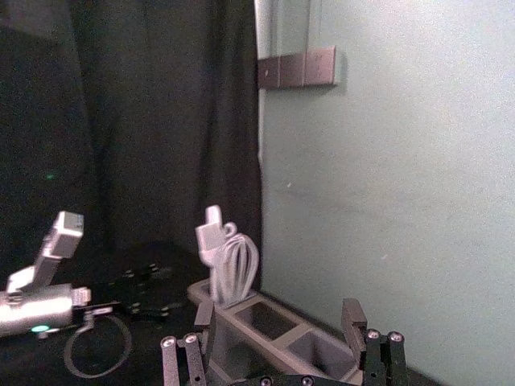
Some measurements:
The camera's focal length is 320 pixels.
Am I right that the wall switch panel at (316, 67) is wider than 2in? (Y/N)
Y.

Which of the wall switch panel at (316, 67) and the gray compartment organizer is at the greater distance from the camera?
The wall switch panel is deeper.

